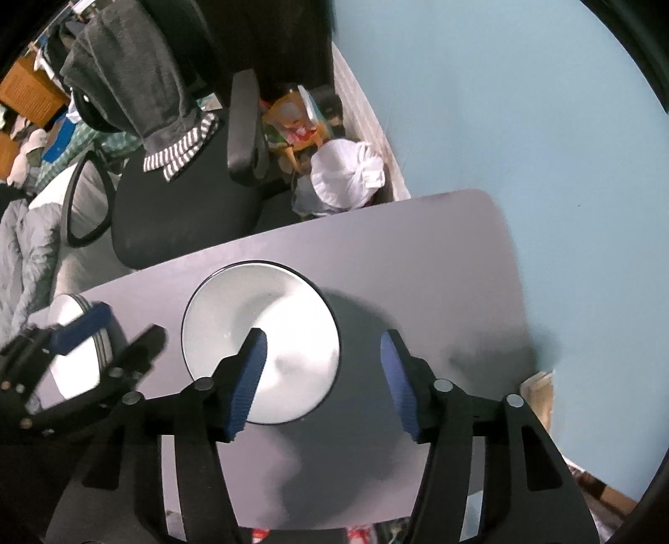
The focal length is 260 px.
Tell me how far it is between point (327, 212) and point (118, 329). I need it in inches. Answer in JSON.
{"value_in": 22.7}
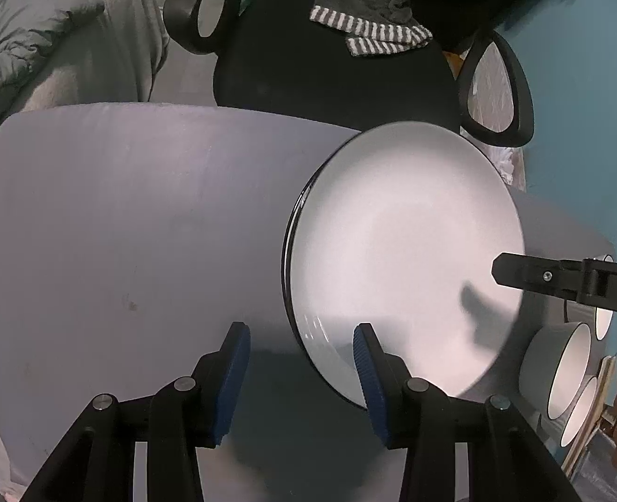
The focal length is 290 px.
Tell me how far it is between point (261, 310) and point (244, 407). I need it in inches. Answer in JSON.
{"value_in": 2.7}
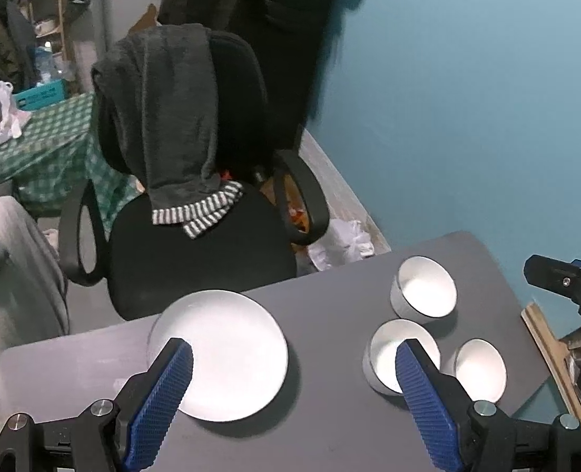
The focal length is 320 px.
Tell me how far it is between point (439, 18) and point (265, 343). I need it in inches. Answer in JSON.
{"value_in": 28.9}
